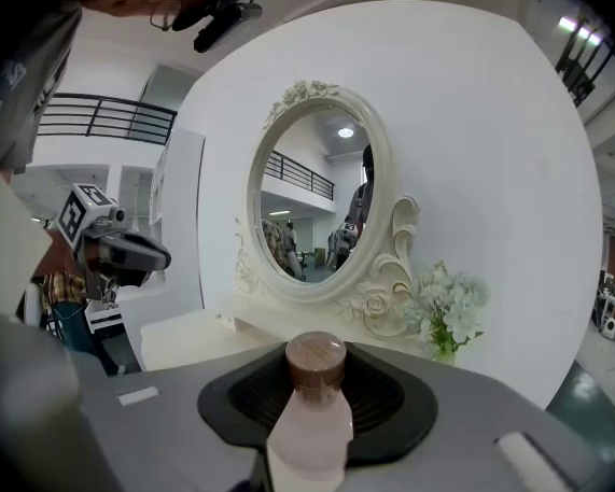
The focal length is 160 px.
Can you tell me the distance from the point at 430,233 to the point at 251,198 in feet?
1.920

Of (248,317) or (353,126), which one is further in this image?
(248,317)

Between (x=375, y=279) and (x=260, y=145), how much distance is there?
1.939ft

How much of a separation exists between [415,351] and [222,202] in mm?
970

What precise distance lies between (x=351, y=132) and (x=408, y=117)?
5.83 inches

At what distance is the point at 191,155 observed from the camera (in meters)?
0.970

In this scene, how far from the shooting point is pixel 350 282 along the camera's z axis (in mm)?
362

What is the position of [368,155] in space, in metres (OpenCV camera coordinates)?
(0.144, -0.220, 0.350)

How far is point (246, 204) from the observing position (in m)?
0.595

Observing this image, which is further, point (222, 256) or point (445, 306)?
point (222, 256)

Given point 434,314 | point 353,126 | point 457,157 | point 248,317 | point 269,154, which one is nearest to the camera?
point 434,314

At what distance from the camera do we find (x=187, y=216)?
100.4cm

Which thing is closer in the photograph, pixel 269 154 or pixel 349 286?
pixel 349 286

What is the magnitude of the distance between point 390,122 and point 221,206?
810mm

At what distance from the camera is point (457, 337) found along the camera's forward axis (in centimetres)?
14.8

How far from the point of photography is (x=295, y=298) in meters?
0.474

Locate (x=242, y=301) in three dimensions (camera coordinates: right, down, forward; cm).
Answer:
(-25.4, 21.4, 58.9)

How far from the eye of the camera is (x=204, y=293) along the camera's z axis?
1064 mm

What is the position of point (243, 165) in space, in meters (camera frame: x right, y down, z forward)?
(-0.279, -0.354, 0.658)

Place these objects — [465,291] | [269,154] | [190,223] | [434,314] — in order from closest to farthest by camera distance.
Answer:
[465,291] < [434,314] < [269,154] < [190,223]

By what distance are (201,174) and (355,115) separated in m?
1.110

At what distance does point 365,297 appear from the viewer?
0.343 metres

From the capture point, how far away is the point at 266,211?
60.7 cm
